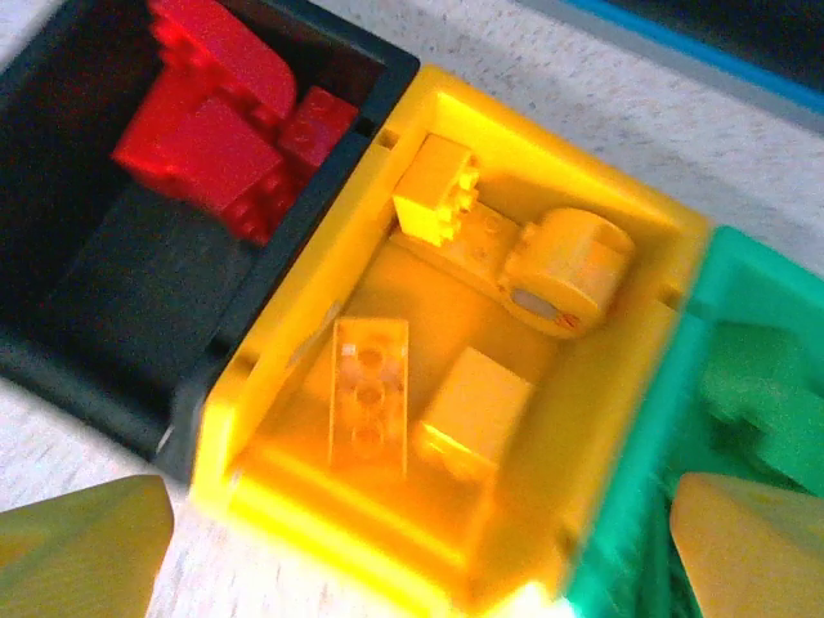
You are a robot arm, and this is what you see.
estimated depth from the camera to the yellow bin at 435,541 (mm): 196
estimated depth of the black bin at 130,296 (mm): 229
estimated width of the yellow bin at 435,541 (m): 0.119
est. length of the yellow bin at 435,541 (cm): 17.4
